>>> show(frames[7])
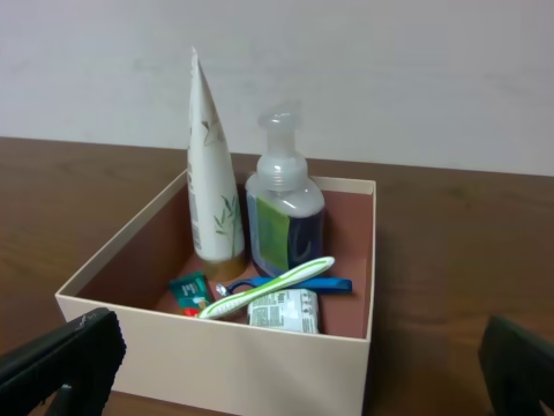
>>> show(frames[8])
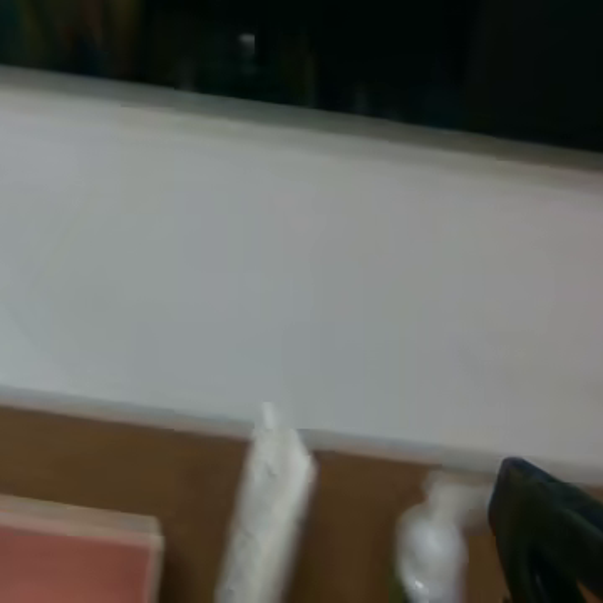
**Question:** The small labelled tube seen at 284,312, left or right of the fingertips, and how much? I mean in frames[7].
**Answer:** Close to 0.4 inches left.

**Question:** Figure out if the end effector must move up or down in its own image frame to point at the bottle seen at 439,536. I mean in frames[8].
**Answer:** Looks like down.

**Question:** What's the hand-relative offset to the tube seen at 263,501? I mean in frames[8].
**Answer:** 1.1 inches right, 8.4 inches down and 8.4 inches forward in the gripper frame.

